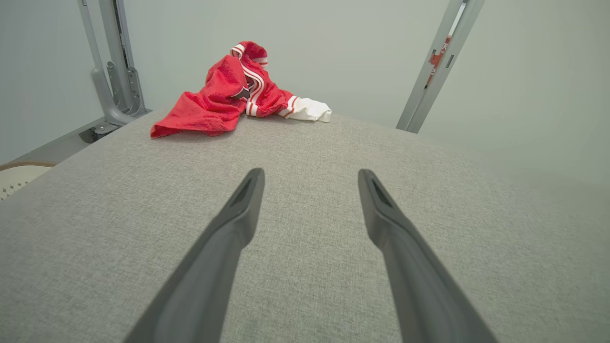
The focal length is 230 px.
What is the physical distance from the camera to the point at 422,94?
2.311 feet

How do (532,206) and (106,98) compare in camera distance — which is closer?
(532,206)

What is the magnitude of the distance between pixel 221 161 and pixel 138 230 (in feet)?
0.37

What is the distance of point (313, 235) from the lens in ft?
0.71

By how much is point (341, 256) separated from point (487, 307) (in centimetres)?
13.0

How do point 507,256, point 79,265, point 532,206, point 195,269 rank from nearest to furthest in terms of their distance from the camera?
point 195,269
point 79,265
point 507,256
point 532,206

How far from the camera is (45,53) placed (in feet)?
1.89

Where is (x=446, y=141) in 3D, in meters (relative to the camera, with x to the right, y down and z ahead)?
(0.472, -0.072, 0.766)

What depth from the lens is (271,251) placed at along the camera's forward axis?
7.83 inches

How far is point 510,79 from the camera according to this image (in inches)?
24.93

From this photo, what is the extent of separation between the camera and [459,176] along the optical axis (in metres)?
0.34

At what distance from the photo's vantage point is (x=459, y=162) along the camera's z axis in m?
0.38

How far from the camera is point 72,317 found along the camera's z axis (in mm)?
145

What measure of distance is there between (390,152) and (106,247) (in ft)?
1.17

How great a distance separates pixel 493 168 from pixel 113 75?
3.695ft

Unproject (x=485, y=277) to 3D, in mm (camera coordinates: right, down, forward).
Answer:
(169, 106, 209)

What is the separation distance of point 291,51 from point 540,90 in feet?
2.38

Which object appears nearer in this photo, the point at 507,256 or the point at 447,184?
the point at 507,256

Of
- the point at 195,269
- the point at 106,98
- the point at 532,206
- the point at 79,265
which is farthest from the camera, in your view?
the point at 106,98

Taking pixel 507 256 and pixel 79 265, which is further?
pixel 507 256

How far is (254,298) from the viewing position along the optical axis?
0.17m

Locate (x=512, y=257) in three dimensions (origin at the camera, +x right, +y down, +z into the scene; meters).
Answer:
(0.214, 0.097, 0.231)

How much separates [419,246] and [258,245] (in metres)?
0.16
